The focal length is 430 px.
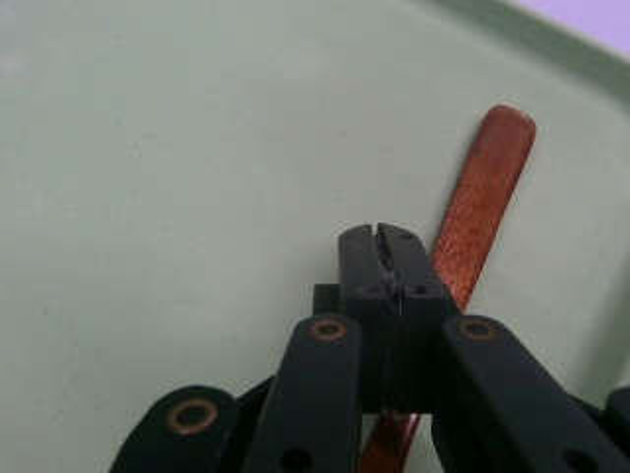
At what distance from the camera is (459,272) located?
11.1 cm

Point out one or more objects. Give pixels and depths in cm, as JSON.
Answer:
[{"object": "brown wooden spoon", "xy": [481, 198], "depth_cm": 11.7}]

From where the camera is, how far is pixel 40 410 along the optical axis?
10.8 centimetres

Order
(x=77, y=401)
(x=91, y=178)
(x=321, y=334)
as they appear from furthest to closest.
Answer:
(x=91, y=178), (x=77, y=401), (x=321, y=334)

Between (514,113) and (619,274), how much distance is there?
55mm

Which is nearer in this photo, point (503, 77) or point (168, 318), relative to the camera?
point (168, 318)

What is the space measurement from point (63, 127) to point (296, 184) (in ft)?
0.254

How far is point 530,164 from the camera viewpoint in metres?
0.124

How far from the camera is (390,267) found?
83 millimetres

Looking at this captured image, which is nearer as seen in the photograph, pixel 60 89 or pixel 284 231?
pixel 284 231

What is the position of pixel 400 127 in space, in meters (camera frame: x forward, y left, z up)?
(0.132, -0.027, 0.034)

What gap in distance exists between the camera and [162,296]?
0.384ft

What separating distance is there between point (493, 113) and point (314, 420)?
11.2cm

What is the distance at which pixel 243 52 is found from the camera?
5.75 inches

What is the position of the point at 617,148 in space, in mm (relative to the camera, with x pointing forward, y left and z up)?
(124, -92, 27)

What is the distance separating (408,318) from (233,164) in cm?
8.0

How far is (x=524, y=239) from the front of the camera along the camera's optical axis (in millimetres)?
116

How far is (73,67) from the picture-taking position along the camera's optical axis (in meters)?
0.147
